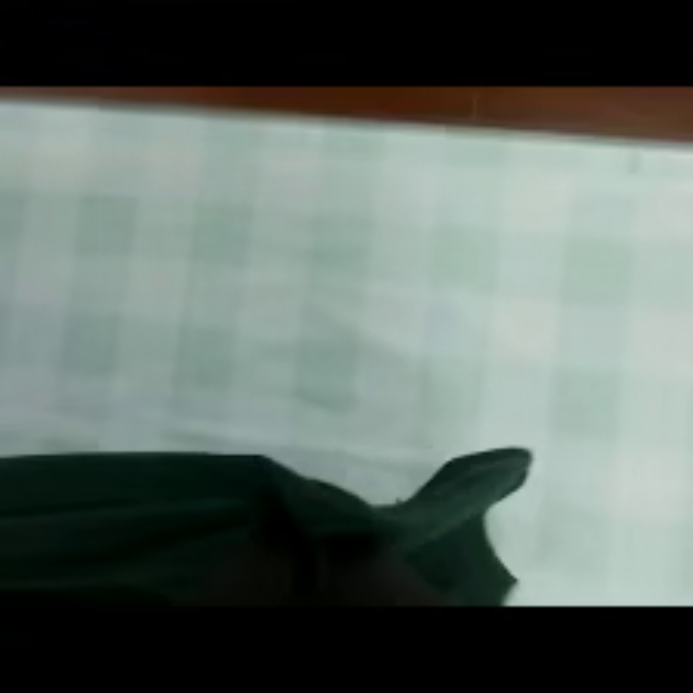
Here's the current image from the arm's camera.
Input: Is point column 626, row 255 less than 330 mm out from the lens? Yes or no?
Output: No
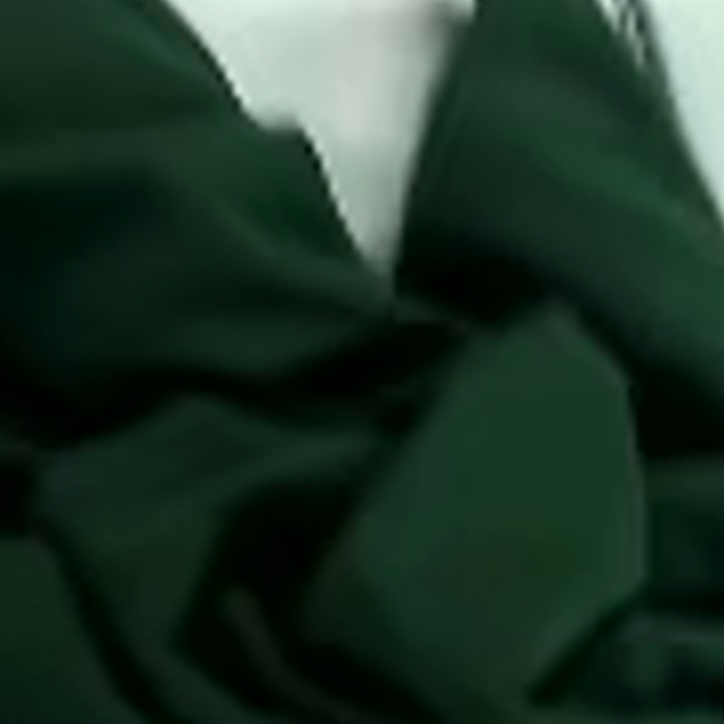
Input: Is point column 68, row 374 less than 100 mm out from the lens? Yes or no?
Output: No
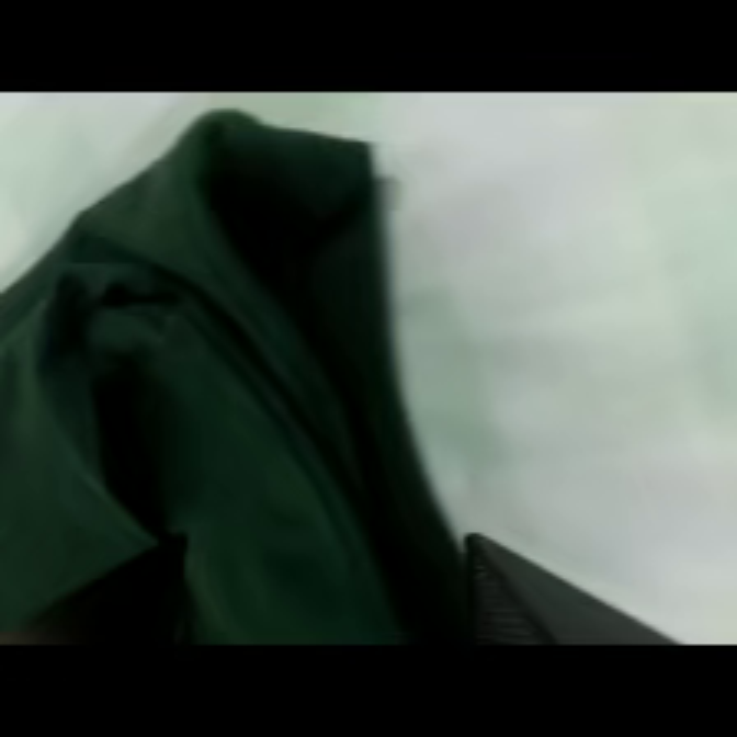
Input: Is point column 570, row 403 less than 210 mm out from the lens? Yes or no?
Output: Yes
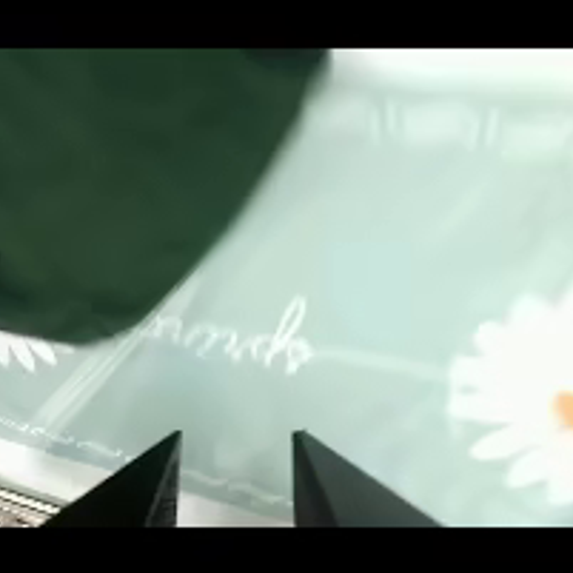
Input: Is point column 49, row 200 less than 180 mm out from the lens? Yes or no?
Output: No
